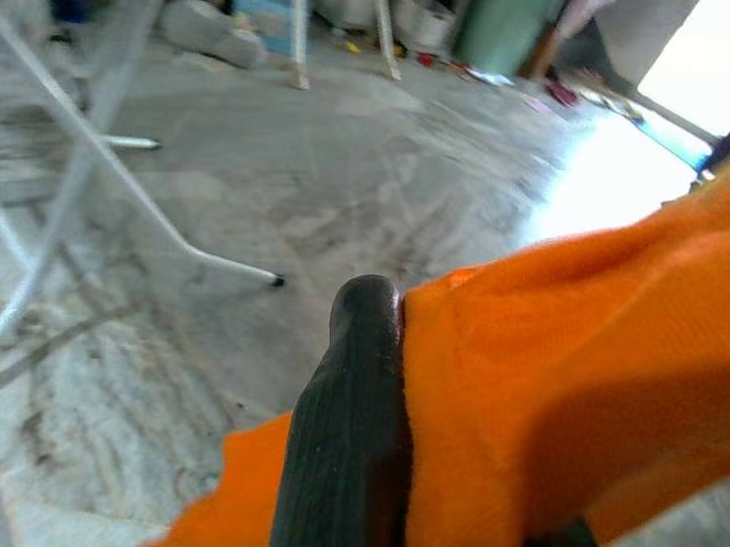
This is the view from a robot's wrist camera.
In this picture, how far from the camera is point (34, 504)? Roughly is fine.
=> 24 in.
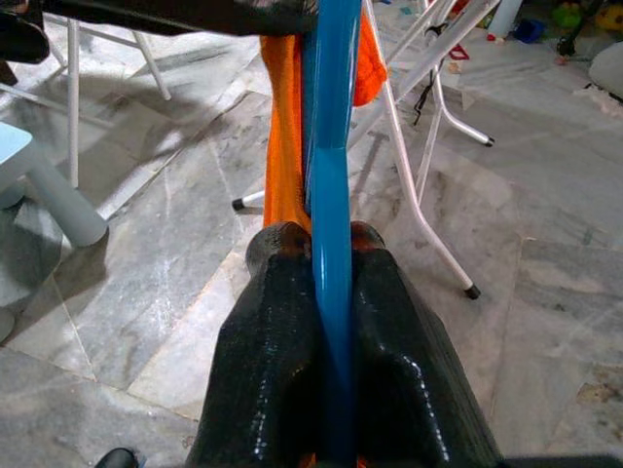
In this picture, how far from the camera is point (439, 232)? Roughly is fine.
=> 38 in.
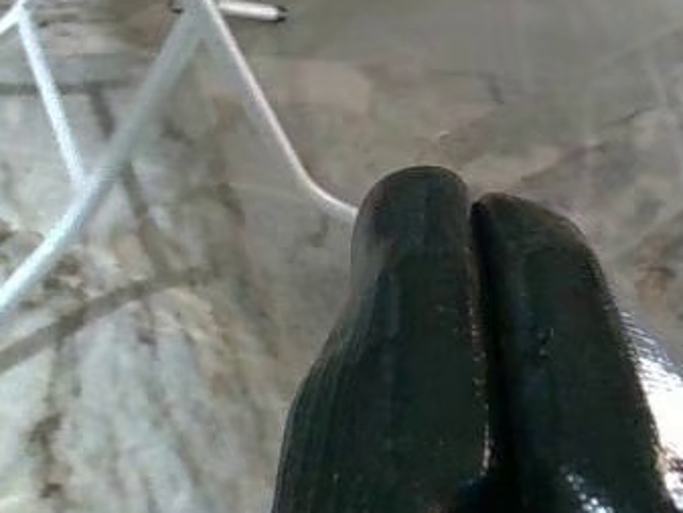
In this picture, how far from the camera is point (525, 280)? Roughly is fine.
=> 3 in.
